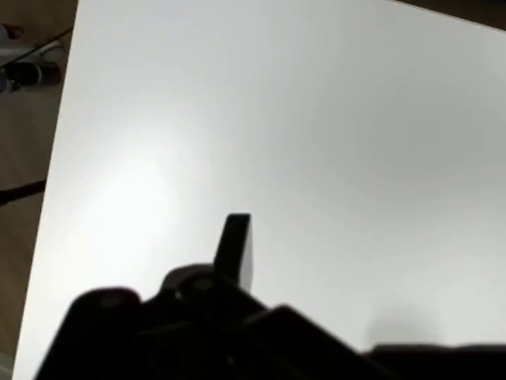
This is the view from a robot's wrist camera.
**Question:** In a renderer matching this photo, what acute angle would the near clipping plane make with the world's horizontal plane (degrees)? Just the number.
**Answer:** 23

